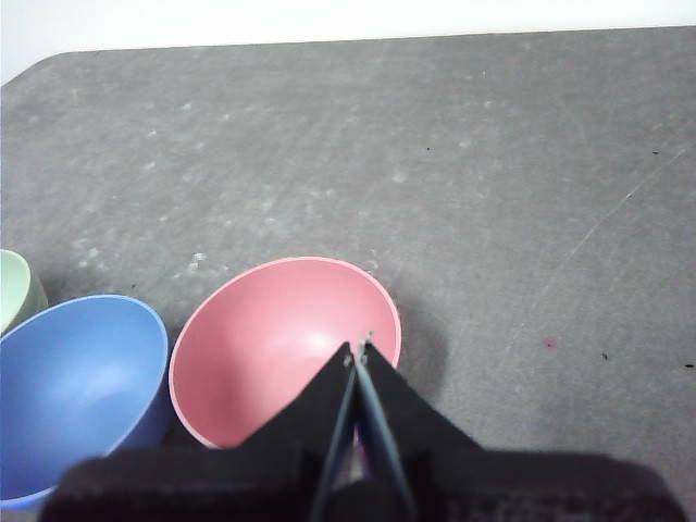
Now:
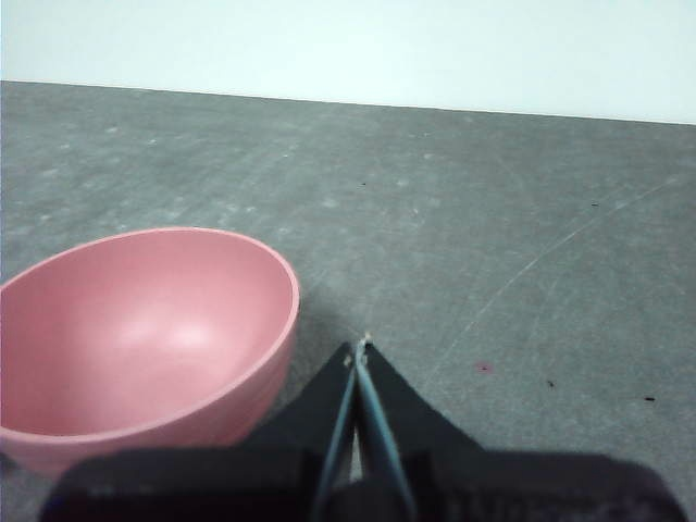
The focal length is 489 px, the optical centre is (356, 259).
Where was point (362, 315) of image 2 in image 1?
[443, 299]
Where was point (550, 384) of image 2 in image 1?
[605, 356]
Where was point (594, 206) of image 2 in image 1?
[655, 154]
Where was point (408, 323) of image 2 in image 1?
[482, 305]
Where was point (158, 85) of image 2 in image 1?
[212, 40]
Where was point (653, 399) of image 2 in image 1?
[692, 366]
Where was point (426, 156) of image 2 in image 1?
[486, 103]
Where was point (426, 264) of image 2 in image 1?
[494, 241]
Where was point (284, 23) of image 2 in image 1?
out of view
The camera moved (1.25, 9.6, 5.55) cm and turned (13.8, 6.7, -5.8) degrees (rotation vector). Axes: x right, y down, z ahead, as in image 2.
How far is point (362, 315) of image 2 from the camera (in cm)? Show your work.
In image 1: (443, 299)
Lens distortion: small
With the camera's turn undone = (443, 299) rotated by (-13.8, -6.7, 5.8) degrees = (377, 427)
Parallax in y = 427 − 315 = 112 px
Pixels from centre = 427 − 259 = 168 px
Depth = (focal length × move down − pixels from centre × move ahead) / parallax = (489 × 9.6 − 168 × 5.55) / 112 = (4694.4 − 932.4) / 112 = 3762 / 112 = 33.6 cm
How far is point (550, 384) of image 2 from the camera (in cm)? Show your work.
In image 1: (605, 356)
Lens distortion: small
With the camera's turn undone = (605, 356) rotated by (-13.8, -6.7, 5.8) degrees = (537, 502)
Parallax in y = 502 − 384 = 118 px
Pixels from centre = 502 − 259 = 243 px
Depth = (focal length × move down − pixels from centre × move ahead) / parallax = (489 × 9.6 − 243 × 5.55) / 118 = (4694.4 − 1348.65) / 118 = 3345.75 / 118 = 28.4 cm
